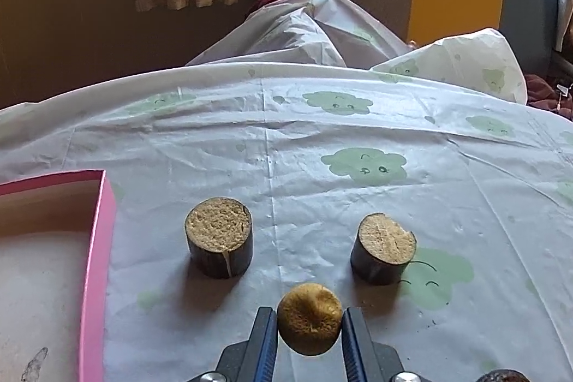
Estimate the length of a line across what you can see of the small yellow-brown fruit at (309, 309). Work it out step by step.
Real size ≈ 2.7 cm
Edge pixels: (302, 355), (314, 282)
Size in the image = √((314 − 302)² + (355 − 282)²) = 74 px
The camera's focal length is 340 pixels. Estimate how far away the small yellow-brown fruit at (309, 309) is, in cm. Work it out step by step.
Depth = focal length × real size / size in the image = 340 × 2.7 / 74 = 12.4 cm
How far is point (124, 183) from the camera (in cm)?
20.8
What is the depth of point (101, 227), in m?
0.155
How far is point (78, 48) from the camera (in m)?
0.833
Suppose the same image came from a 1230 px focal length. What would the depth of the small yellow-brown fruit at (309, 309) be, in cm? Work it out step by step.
Depth = focal length × real size / size in the image = 1230 × 2.7 / 74 = 44.9 cm
